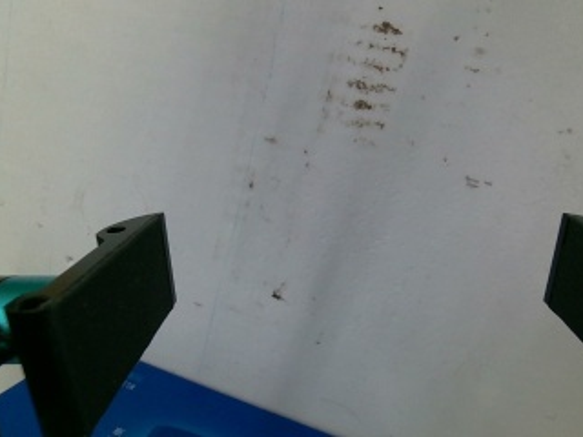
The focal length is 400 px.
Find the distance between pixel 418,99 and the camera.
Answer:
228 mm
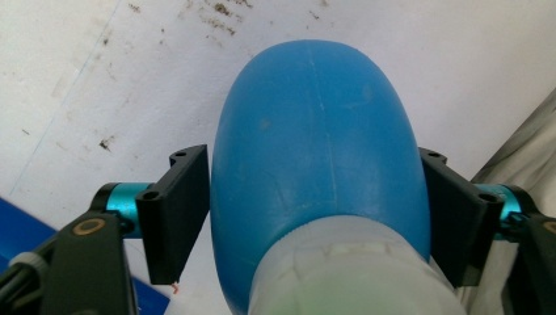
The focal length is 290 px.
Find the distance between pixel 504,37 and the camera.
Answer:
211 mm
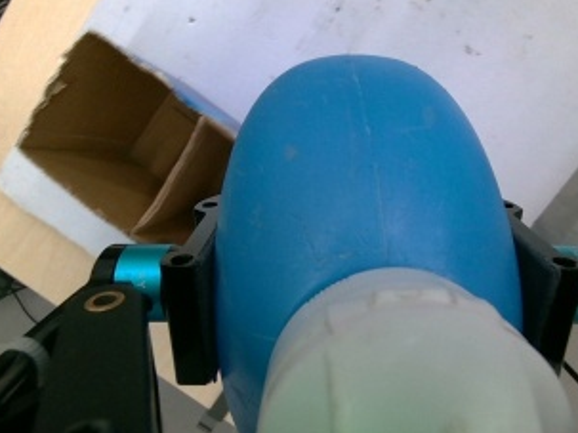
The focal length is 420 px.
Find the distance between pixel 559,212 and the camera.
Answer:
517 mm
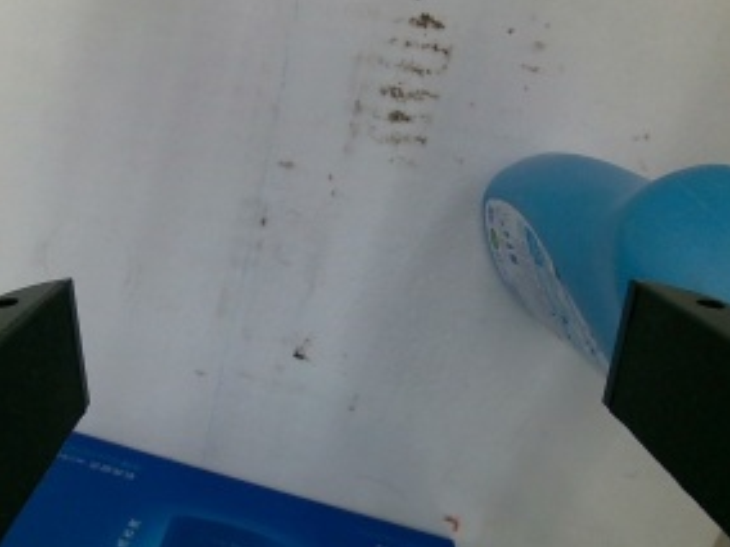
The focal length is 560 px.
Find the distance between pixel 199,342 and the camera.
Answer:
303 mm
